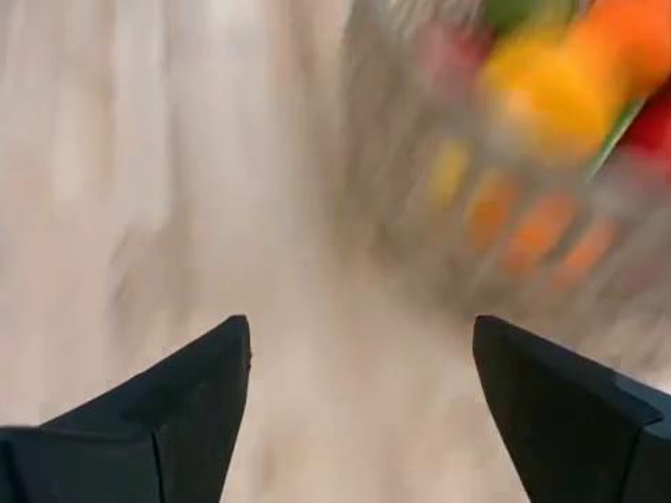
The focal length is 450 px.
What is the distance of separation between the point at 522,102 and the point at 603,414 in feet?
0.816

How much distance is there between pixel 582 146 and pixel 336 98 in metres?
0.216

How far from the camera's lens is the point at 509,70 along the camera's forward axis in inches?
11.01

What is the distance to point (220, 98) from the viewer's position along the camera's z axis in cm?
40.7

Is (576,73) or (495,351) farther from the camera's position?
(576,73)

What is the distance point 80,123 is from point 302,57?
0.680 ft

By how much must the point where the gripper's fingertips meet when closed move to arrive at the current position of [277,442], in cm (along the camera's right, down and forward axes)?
(-4.8, 10.9, 19.5)

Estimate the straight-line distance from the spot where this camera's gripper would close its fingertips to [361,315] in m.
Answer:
0.235

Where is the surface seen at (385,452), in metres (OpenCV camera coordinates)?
(0.033, 0.136, 0.307)

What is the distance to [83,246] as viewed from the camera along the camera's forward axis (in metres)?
0.346

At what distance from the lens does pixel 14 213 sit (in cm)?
35.2

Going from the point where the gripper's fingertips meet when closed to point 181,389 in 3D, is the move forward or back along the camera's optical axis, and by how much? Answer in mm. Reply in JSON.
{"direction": "back", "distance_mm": 41}

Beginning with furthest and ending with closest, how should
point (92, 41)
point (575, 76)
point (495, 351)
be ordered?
1. point (92, 41)
2. point (575, 76)
3. point (495, 351)

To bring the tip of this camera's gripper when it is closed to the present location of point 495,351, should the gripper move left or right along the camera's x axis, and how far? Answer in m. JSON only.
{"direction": "right", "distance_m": 0.025}

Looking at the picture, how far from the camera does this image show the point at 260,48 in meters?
0.432

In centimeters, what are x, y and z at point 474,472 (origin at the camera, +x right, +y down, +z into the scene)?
(9.4, 15.0, 30.7)

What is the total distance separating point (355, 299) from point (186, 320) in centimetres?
12.6

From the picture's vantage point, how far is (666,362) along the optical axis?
33.3 cm

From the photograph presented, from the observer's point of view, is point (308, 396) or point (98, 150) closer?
point (308, 396)

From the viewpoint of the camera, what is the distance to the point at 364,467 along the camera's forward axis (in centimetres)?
30.2

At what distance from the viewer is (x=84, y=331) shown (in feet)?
1.055

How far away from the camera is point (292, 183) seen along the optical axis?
380mm

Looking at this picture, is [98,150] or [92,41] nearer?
[98,150]

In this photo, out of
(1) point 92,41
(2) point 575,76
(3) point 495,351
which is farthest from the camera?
(1) point 92,41

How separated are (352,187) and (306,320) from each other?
11.7 centimetres

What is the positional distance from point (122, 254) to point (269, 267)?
11.3 centimetres

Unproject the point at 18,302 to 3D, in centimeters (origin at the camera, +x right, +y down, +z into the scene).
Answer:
(-23.1, 3.7, 32.6)
